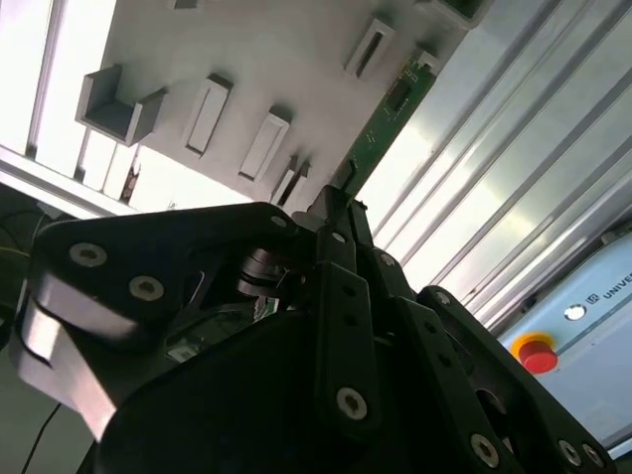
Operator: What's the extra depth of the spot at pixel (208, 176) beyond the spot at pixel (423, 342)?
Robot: By about 22.3 cm.
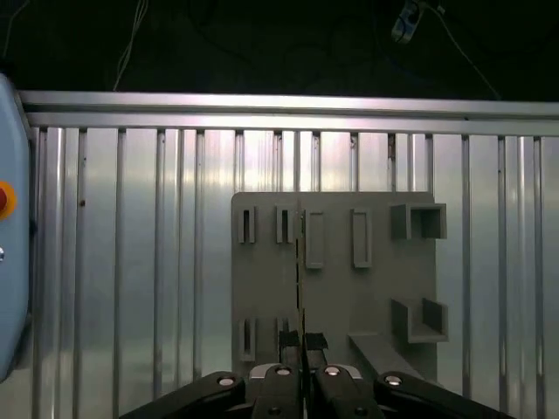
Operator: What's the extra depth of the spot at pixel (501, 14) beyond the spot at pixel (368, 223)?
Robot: By about 89.2 cm.
